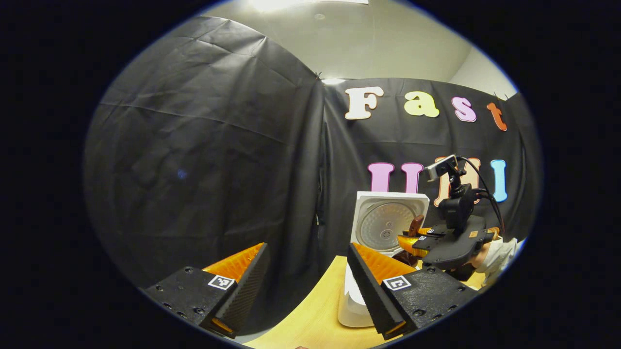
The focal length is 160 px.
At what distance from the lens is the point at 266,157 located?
55.4cm

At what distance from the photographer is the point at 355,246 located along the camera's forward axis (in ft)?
0.430

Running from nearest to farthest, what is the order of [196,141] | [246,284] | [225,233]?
[246,284]
[196,141]
[225,233]

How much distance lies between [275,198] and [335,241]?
0.479 m

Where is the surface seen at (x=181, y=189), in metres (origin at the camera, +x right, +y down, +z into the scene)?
(-0.313, 0.039, 0.283)

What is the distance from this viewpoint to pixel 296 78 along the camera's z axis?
71.9 centimetres

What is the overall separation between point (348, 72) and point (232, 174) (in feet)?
4.814

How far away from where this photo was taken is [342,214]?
829 mm

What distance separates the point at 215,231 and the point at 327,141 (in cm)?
79.1

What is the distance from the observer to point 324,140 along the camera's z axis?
3.028ft

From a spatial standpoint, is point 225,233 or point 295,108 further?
point 295,108

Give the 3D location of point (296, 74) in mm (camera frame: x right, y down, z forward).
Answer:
(-76, -656, 708)

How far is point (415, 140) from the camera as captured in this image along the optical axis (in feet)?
2.240

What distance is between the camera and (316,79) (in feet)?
3.146

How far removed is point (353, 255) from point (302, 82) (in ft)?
3.241

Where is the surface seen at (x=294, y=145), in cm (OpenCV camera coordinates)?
(-7.1, -16.3, 73.1)

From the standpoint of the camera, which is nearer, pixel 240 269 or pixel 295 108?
pixel 240 269

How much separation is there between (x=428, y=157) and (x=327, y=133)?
0.616m

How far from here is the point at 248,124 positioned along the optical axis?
46.3 cm

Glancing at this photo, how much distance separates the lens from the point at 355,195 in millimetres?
825

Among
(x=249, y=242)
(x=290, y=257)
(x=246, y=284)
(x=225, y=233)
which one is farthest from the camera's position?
(x=290, y=257)

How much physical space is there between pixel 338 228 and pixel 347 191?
248mm

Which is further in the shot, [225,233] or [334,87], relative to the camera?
[334,87]
